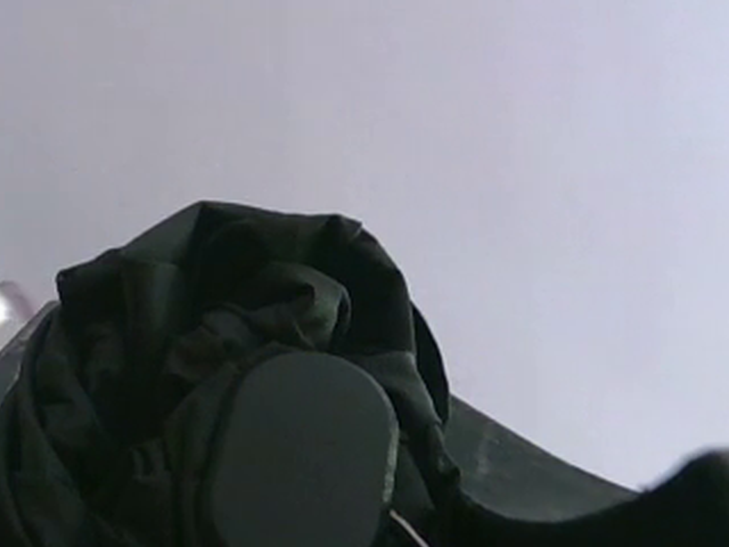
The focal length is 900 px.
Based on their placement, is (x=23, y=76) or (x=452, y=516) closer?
(x=452, y=516)

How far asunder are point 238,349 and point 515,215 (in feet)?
2.21

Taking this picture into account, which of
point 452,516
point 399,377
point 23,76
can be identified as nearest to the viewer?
point 452,516

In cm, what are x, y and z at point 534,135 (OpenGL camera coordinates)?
(13.4, 11.2, -74.5)

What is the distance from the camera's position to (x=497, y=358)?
0.76 metres

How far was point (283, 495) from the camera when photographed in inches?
3.01

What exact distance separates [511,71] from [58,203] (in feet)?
1.28

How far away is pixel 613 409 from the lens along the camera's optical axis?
763mm

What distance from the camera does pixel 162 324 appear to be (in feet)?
0.30

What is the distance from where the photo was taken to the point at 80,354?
3.71 inches

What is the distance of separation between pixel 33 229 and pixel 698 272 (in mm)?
544

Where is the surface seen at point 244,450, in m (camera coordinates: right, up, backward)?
(-0.010, -0.015, -0.078)

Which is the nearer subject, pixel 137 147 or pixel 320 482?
pixel 320 482

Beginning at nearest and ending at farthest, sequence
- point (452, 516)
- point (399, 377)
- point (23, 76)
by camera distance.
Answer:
point (452, 516), point (399, 377), point (23, 76)

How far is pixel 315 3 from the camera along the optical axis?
0.73 metres

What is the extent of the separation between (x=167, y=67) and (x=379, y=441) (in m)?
0.69

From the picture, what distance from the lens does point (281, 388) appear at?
8.1 centimetres

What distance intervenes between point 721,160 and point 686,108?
0.162 feet

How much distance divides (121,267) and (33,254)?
68.4cm

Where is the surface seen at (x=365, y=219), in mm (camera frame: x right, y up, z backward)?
(-1, 45, -744)

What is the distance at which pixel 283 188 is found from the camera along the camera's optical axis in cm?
73.8

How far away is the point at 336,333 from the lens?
94 millimetres
